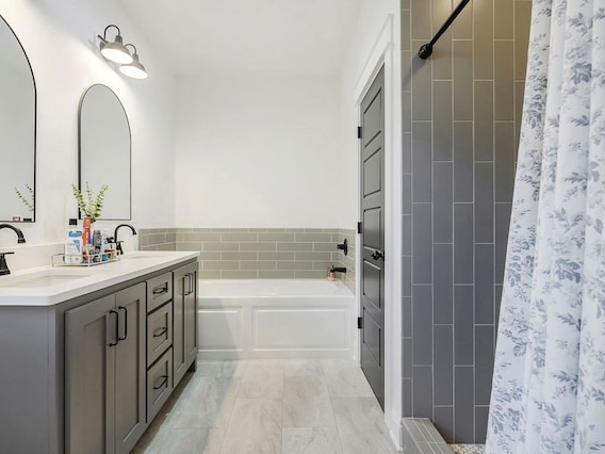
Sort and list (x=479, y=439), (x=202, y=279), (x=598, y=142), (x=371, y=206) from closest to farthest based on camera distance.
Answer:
1. (x=598, y=142)
2. (x=479, y=439)
3. (x=371, y=206)
4. (x=202, y=279)

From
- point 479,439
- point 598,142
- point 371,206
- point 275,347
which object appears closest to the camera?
point 598,142

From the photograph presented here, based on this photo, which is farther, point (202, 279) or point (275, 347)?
point (202, 279)

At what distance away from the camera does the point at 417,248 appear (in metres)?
1.62

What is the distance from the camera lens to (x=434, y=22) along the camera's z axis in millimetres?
1628

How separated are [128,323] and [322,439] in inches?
47.5

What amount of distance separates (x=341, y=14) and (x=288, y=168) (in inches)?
59.9

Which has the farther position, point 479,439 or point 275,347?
point 275,347

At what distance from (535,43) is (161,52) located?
3177 mm

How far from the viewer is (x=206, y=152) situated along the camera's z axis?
347 cm

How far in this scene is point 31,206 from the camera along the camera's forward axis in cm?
154

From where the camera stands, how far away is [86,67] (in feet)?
6.46

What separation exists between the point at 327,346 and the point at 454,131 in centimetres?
198

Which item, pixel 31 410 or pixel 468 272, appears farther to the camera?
pixel 468 272

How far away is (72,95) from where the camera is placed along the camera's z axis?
1841 millimetres

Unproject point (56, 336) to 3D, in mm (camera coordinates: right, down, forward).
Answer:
(-800, 356, 995)

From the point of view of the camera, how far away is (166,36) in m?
2.75

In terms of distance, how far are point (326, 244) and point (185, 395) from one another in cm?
202

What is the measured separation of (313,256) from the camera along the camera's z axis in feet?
11.6

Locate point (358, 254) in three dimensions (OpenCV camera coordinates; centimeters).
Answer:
(47, 23, 264)

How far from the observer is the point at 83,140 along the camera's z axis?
1942 mm

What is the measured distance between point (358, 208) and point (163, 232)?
1.94 m

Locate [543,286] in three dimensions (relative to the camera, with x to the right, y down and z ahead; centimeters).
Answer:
(54, 13, 72)
